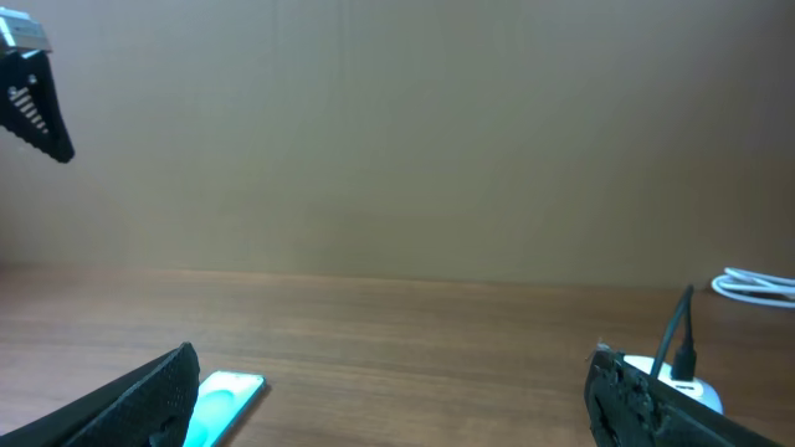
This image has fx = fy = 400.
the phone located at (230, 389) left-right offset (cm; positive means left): 17.0
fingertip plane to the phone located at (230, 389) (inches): 9.1
